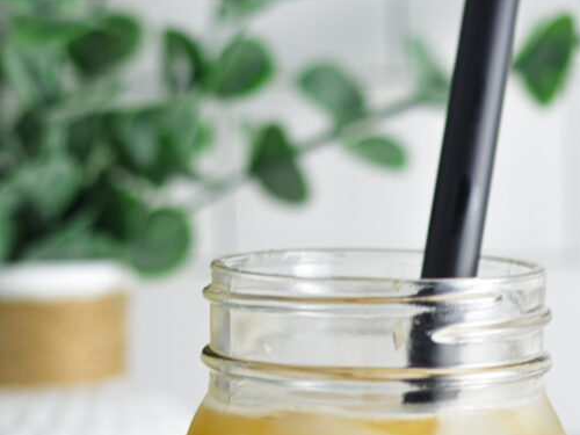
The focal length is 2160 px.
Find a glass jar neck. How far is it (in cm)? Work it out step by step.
Pixel: (375, 326)
Edge pixels: (212, 321), (541, 331)
Size in pixels = sqrt((541 - 212)^2 + (331 - 321)^2) = 329 px
Real size ≈ 6.4 cm
Depth = focal length * real size / size in pixels = 2160 * 6.4 / 329 = 42.0 cm
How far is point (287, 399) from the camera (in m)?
0.420
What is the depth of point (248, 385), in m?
0.426
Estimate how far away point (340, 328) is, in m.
0.416
